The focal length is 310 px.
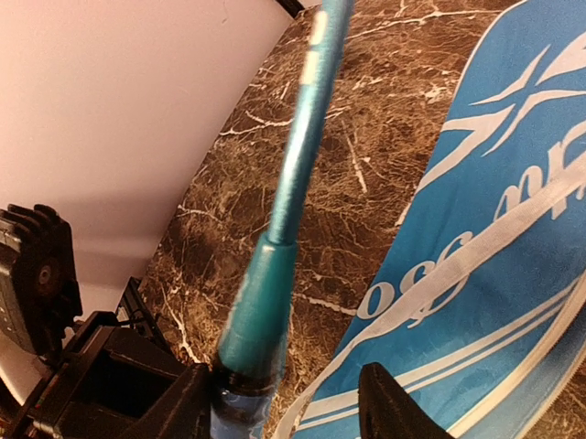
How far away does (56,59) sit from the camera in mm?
397

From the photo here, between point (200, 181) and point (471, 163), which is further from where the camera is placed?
point (200, 181)

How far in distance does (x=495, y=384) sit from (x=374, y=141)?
0.273 m

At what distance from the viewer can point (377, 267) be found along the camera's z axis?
0.281 m

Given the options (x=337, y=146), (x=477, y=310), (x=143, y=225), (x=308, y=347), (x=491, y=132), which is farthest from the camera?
(x=143, y=225)

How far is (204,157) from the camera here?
0.607 meters

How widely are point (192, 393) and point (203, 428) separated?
0.84 inches

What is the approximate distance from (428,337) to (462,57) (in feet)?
1.027

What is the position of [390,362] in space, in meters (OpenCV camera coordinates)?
(0.079, 0.106, 0.208)

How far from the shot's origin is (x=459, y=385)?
0.565ft

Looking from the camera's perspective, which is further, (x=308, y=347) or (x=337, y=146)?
(x=337, y=146)

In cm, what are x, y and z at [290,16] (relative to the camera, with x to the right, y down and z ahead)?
(1.4, -49.3, 64.8)

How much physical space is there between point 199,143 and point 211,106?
0.082m

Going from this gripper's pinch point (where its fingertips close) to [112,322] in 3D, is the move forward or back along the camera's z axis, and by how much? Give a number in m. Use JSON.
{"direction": "forward", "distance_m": 0.062}

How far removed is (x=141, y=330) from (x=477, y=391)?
505 mm

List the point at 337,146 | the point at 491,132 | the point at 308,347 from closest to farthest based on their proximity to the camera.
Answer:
the point at 491,132
the point at 308,347
the point at 337,146

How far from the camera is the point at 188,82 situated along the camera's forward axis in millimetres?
570

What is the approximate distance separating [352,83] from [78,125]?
470 millimetres

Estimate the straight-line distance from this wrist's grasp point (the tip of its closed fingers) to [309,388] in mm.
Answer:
153

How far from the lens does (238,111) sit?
22.64 inches

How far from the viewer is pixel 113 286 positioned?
1.944ft

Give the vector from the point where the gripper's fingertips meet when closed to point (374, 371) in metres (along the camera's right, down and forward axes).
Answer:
(0.027, -0.006, -0.008)

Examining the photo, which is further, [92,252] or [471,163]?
[92,252]

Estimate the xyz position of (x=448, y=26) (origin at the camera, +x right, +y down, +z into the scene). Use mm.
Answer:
(217, -257, 324)

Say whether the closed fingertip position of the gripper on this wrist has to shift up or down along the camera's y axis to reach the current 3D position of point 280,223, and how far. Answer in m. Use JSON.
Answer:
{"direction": "up", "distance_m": 0.051}

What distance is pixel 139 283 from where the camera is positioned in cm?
59.1

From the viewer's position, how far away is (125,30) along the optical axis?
0.457 m
